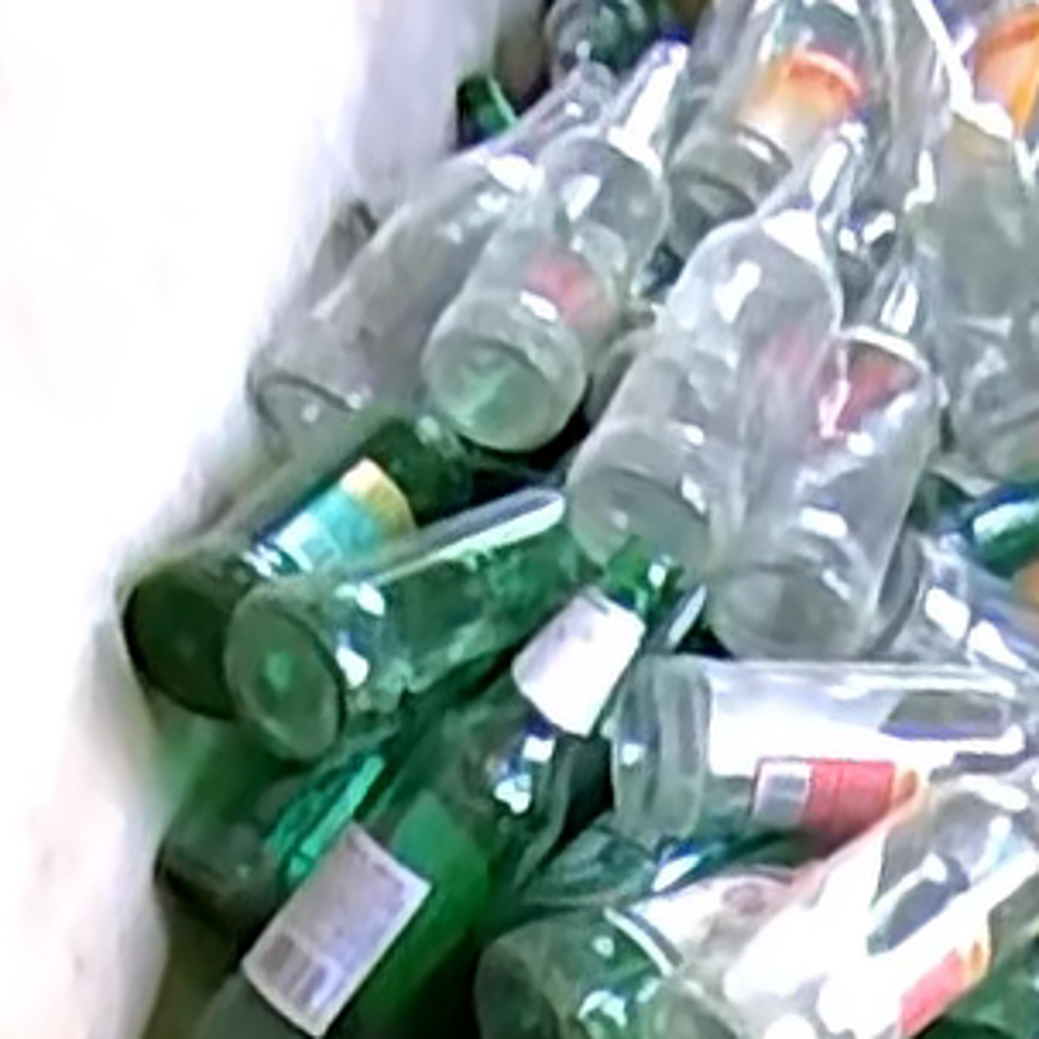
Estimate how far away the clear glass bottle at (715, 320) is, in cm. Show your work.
Opposite edges: (840, 125), (602, 564)
True size ≈ 21.5 cm
Size in pixels = √((840 - 602)² + (564 - 125)²) = 499 px
Focal length ≈ 2160 px
Depth = focal length × true size / size in pixels = 2160 × 21.5 / 499 = 93.1 cm
